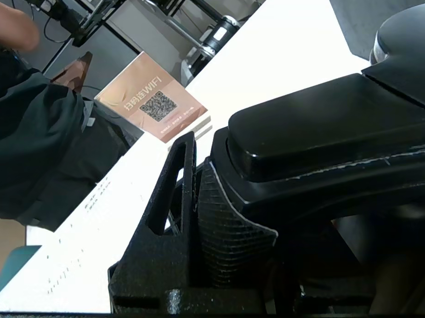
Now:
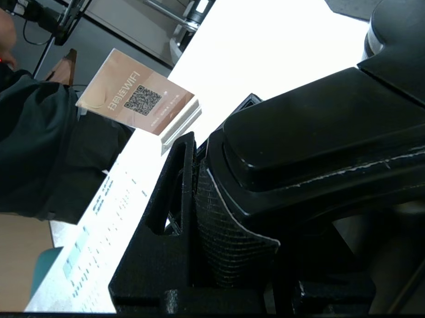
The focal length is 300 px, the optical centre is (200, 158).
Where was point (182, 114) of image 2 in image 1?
[192, 126]
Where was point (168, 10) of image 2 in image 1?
[187, 32]
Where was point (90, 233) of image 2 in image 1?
[78, 231]
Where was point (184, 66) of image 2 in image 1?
[201, 82]
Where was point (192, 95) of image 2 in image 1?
[205, 110]
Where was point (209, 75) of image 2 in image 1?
[225, 94]
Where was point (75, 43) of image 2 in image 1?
[92, 48]
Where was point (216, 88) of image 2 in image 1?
[230, 107]
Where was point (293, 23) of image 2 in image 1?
[313, 58]
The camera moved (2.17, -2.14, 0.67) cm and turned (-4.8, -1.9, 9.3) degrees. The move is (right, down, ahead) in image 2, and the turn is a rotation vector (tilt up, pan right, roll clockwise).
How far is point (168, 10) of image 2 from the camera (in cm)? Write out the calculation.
In image 1: (187, 32)
Lens distortion: small
Corrected for the turn = (187, 32) rotated by (4.8, 1.9, -9.3) degrees = (174, 5)
Disparity in x = 174 - 168 = 6 px, too small to triangulate
Depth ≈ 125.7 cm
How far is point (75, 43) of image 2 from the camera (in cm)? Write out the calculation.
In image 1: (92, 48)
Lens distortion: small
Corrected for the turn = (92, 48) rotated by (4.8, 1.9, -9.3) degrees = (81, 39)
Disparity in x = 81 - 75 = 6 px, too small to triangulate
Depth ≈ 149.1 cm
